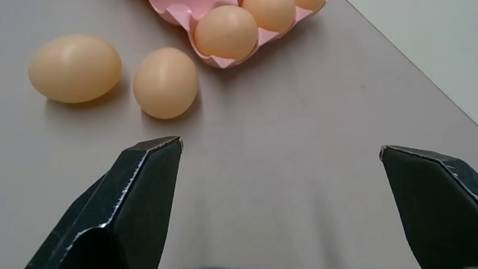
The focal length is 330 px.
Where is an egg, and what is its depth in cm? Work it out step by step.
Position in the image: (76, 69)
Endpoints: (75, 34), (75, 103)
Size in pixels = 103 - 34 = 69 px
Real size ≈ 4.0 cm
Distance from the camera = focal length · real size / size in pixels = 330 · 4.0 / 69 = 19.1 cm
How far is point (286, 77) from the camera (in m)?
0.263
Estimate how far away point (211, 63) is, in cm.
22.8
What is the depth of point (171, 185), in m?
0.094
